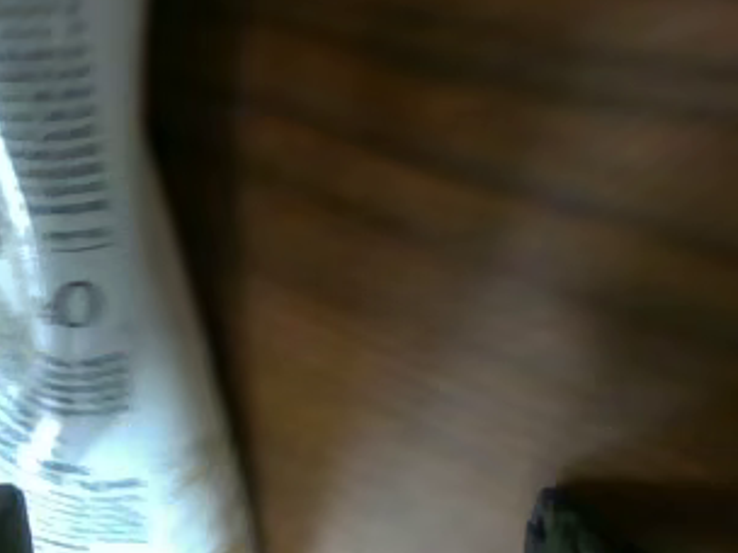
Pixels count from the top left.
1. i need the depth for pixel (705, 47)
I need it in centimeters. Answer in JSON.
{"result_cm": 7.0}
2. What is the distance between the camera and pixel (702, 462) (centimeters)? Answer in JSON.
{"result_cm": 8.5}
3. What's the as-the-crow-flies distance from pixel (702, 462) to pixel (642, 40) (centimeters)? Answer in JSON.
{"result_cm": 4.3}
4. What distance separates pixel (426, 35) from the camera (centimeters)? Answer in JSON.
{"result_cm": 8.6}
5. Tell me the distance from the camera to pixel (469, 132). I need it in centimeters. Answer in JSON.
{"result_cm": 8.7}
